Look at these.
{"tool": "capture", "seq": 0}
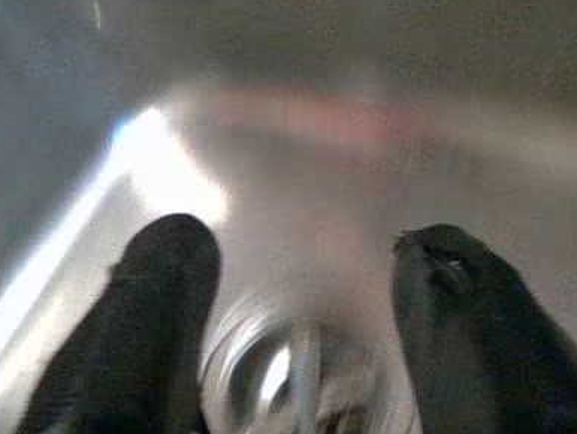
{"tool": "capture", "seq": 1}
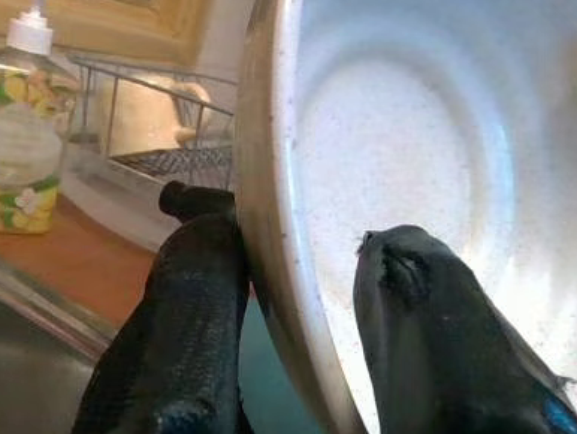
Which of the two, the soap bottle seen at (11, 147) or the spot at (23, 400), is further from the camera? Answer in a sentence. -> Checking the soap bottle seen at (11, 147) against the spot at (23, 400), the farther from the camera turns out to be the soap bottle seen at (11, 147).
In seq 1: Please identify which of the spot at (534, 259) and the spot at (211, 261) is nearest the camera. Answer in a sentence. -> Measured from the camera, the closer of the spot at (534, 259) and the spot at (211, 261) is the spot at (211, 261).
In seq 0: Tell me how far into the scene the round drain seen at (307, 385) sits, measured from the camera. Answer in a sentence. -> The estimated depth of the round drain seen at (307, 385) from the camera is 28.8 cm.
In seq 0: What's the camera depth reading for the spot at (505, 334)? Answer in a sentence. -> The range from the camera to the spot at (505, 334) is 7.1 cm.
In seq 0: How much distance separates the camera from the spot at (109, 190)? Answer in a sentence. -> From where the picture was taken, the spot at (109, 190) is about 36.8 cm away.
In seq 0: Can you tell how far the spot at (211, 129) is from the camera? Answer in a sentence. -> Measured from the camera, the spot at (211, 129) is 37.3 cm away.
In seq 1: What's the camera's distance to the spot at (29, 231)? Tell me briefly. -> The spot at (29, 231) is at a depth of 43.1 cm.
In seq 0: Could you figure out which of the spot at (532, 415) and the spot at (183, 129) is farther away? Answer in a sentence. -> Measured from the camera, the farther of the spot at (532, 415) and the spot at (183, 129) is the spot at (183, 129).
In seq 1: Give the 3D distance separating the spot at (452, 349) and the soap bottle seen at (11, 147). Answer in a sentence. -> The distance from the spot at (452, 349) to the soap bottle seen at (11, 147) is 39.6 cm.
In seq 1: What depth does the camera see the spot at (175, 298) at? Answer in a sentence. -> The camera is separated from the spot at (175, 298) by 7.2 cm.
